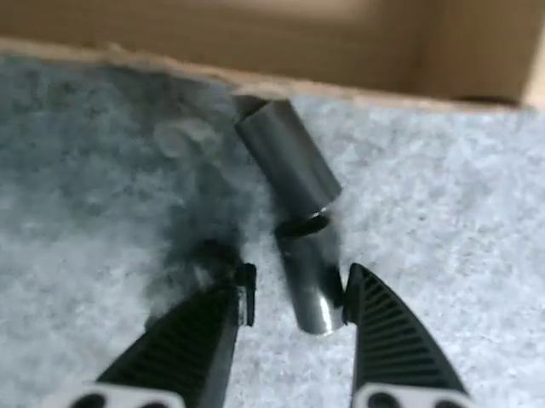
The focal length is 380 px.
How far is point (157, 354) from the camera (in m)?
0.084
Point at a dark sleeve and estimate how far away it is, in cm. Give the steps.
Pixel: (308, 285)
Edge pixels: (302, 221), (330, 333)
Size in the image = sqrt((330 - 302)^2 + (333 - 221)^2) = 115 px
Real size: about 3.8 cm
Depth = focal length * real size / size in the image = 380 * 3.8 / 115 = 12.6 cm
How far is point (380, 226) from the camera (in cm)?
13.0
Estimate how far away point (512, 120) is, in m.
0.123
